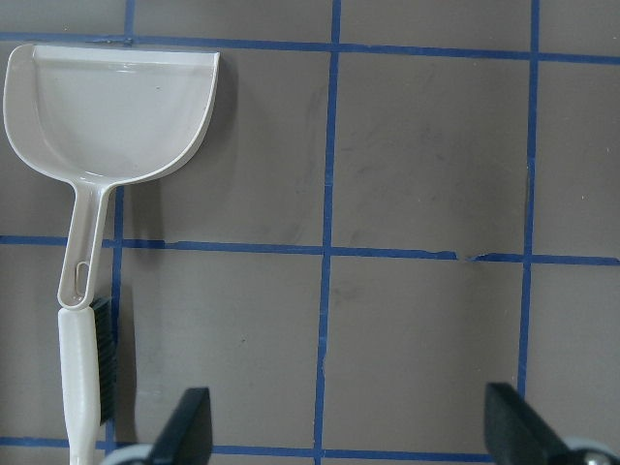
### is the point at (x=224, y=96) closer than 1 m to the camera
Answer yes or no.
yes

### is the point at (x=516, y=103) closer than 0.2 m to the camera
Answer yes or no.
no

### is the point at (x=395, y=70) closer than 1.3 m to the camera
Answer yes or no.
yes

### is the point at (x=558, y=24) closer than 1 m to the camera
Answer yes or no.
yes

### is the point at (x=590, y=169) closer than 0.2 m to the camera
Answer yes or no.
no

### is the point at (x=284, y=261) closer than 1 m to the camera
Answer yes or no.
yes

